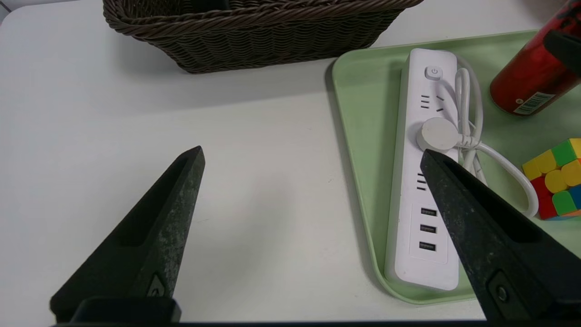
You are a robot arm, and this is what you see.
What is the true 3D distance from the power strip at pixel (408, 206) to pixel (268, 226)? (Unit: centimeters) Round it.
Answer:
12
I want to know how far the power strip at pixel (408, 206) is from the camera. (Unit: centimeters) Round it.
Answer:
24
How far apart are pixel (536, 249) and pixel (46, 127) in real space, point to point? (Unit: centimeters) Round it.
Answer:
43
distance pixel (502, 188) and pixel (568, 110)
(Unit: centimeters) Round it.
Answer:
13
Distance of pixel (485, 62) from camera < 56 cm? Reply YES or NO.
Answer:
YES.
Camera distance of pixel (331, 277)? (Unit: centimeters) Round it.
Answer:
25
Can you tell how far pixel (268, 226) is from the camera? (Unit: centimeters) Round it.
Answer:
27
